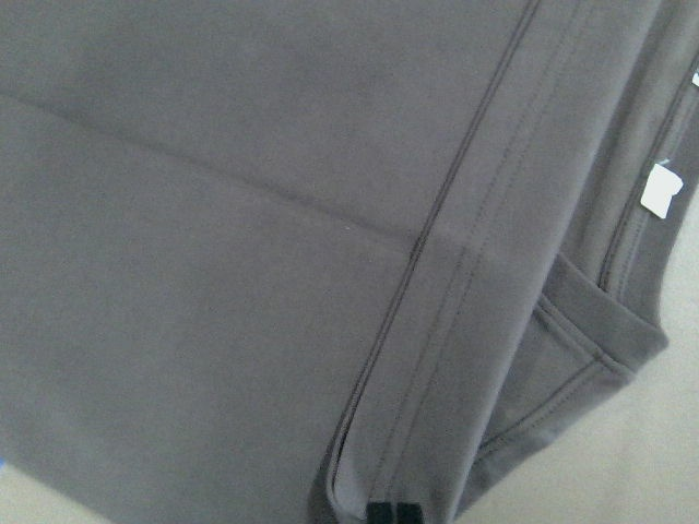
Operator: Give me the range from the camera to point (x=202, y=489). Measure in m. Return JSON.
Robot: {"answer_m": 0.179}
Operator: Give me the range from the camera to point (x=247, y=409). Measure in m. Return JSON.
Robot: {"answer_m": 0.183}
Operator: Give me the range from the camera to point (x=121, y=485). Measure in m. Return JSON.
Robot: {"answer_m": 0.180}
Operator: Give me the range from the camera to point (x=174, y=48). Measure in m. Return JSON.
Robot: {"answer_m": 0.193}
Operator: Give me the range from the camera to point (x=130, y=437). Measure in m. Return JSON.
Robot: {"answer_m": 0.181}
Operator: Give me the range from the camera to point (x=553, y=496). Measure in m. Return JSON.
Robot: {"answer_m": 0.180}
